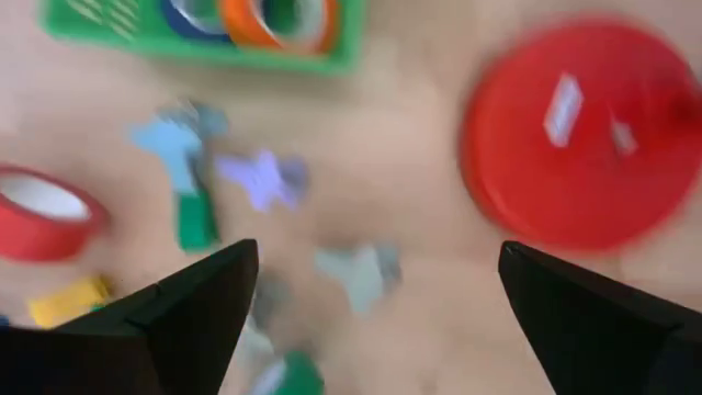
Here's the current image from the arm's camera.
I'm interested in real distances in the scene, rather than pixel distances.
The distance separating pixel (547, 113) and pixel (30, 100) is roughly 13 in.
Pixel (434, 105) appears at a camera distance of 9 in.
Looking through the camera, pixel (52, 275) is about 9 in away.
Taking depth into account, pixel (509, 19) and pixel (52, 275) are 14 in apart.
